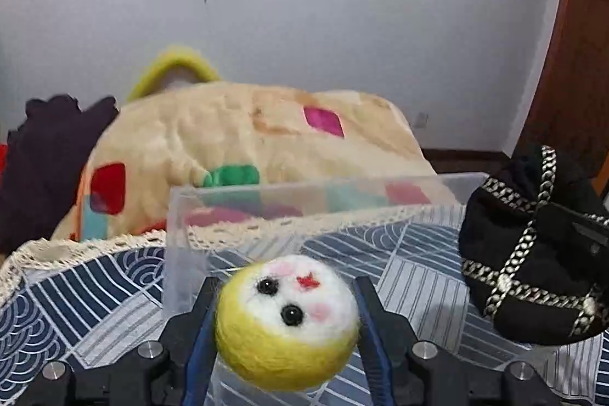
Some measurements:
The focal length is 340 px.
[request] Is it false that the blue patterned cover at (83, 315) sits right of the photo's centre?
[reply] yes
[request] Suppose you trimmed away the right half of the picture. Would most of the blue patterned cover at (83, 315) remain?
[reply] yes
